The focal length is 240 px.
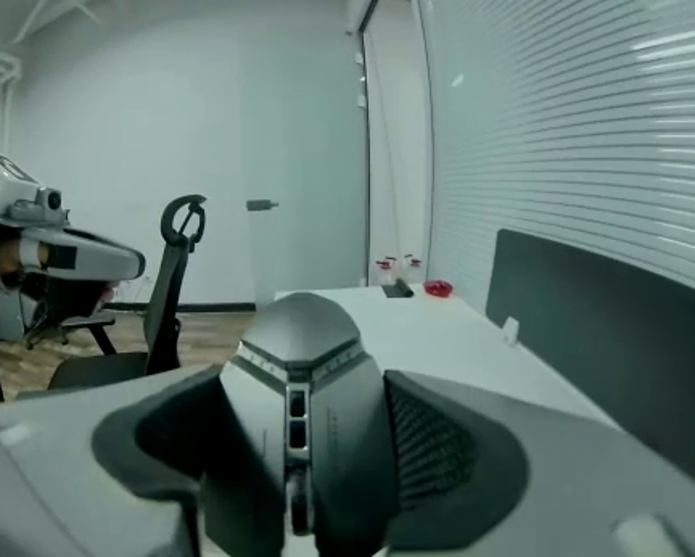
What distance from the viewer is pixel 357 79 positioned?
1493 mm

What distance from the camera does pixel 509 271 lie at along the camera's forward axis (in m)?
0.558

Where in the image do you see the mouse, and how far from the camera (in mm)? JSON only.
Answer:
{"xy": [300, 369], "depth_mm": 83}

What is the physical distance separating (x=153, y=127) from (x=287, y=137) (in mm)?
1127

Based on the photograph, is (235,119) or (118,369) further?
(235,119)

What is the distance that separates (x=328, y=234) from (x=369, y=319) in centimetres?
124.2

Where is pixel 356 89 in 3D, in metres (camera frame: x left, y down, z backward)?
(-0.115, -1.407, -1.515)

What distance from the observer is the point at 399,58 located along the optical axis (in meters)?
1.610

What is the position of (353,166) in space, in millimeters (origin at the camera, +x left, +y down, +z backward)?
(-60, -830, -1701)

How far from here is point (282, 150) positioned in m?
1.537

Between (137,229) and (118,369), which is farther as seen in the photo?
(137,229)

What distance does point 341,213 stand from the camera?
1794 millimetres

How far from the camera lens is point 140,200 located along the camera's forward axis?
1.488 metres

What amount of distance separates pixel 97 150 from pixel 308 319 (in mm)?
2622

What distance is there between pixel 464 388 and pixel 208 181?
2.001 meters

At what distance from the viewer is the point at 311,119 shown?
151.0 centimetres

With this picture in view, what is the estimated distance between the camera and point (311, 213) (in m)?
1.732
